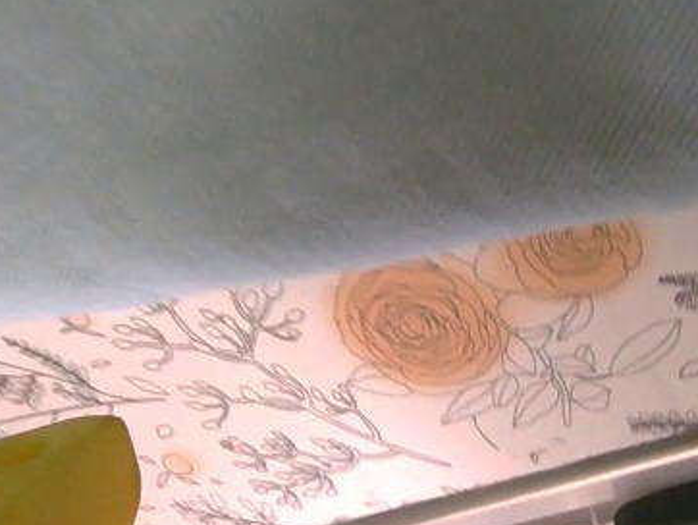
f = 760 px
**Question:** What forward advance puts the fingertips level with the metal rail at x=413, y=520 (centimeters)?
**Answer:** Around 7.3 cm to go.

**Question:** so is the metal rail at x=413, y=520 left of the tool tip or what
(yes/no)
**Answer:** Yes.

